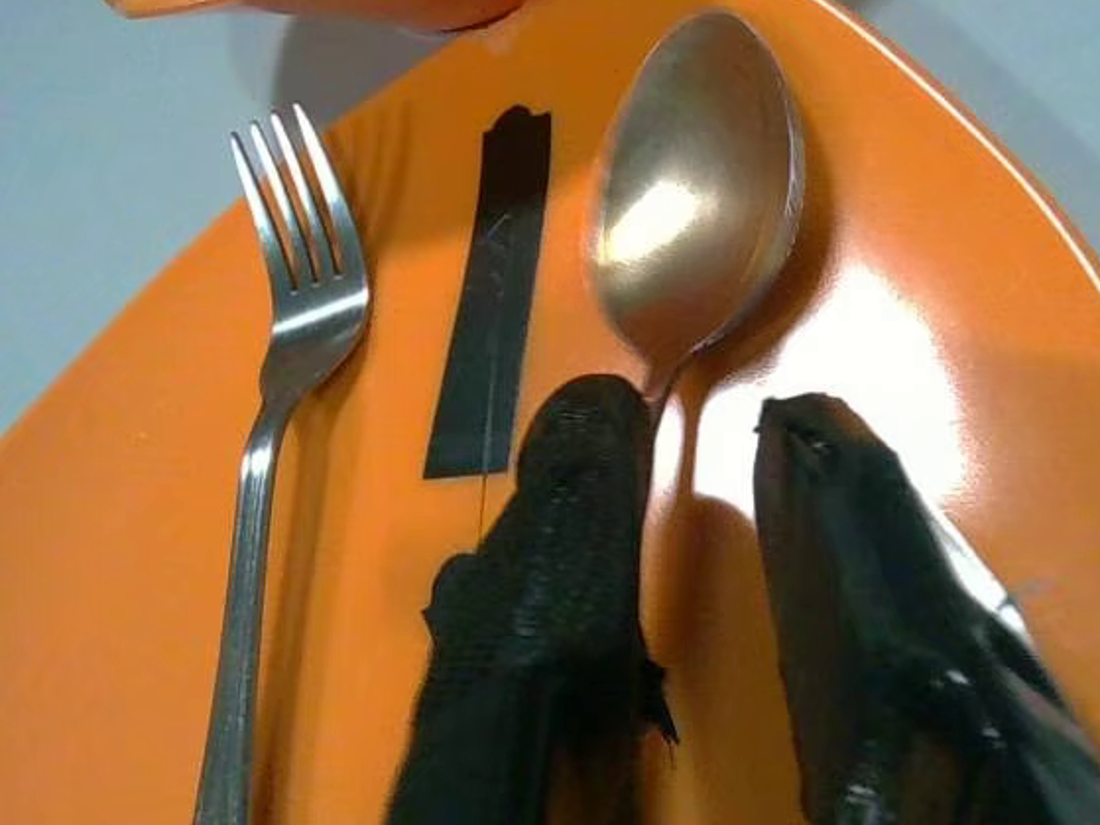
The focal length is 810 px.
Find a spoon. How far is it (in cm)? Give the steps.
Position in the image: (693, 197)
Edges: (674, 377), (728, 13)
Span in the image = √((728 − 674)² + (377 − 13)²) = 368 px
True span ≈ 5.2 cm
Depth = focal length × true span / span in the image = 810 × 5.2 / 368 = 11.4 cm
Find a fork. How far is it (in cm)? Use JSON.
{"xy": [276, 392], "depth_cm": 15.5}
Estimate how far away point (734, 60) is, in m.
0.112
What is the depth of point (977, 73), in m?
0.115
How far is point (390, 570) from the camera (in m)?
0.135
